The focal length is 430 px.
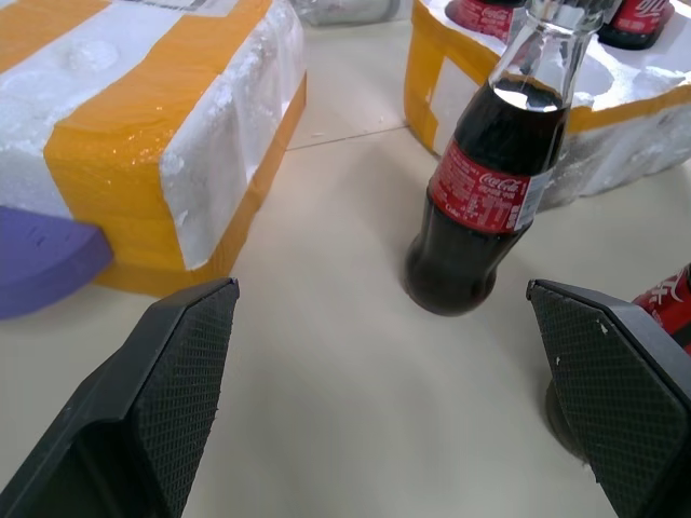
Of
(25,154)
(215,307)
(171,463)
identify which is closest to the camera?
(171,463)

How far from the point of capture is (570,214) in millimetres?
328

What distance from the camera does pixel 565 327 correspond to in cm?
8.7

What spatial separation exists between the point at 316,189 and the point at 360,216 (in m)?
0.040

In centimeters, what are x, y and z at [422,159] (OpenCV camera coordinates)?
(6.4, -8.5, 35.4)

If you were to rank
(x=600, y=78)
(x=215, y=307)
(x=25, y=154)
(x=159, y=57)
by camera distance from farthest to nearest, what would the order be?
(x=600, y=78) > (x=159, y=57) > (x=25, y=154) > (x=215, y=307)

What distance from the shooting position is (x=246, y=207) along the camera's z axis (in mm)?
268

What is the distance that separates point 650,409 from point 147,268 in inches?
8.42

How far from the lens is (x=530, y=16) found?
16.1cm

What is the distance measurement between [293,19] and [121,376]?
308mm

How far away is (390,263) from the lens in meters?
0.278

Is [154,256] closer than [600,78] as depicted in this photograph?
Yes

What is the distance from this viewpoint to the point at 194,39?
0.238 metres

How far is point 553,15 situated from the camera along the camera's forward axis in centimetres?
15.5

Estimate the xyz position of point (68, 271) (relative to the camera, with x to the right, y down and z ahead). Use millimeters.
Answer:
(-126, 4, 191)

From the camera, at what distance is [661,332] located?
0.069m

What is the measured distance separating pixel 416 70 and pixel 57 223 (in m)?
0.283

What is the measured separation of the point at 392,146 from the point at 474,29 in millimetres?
105

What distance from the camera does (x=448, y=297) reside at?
0.809 feet

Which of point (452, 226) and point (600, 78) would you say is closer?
point (452, 226)

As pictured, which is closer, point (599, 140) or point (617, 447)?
point (617, 447)

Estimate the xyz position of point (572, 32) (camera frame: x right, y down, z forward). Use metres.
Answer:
(0.086, -0.087, 0.158)

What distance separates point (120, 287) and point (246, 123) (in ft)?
0.379
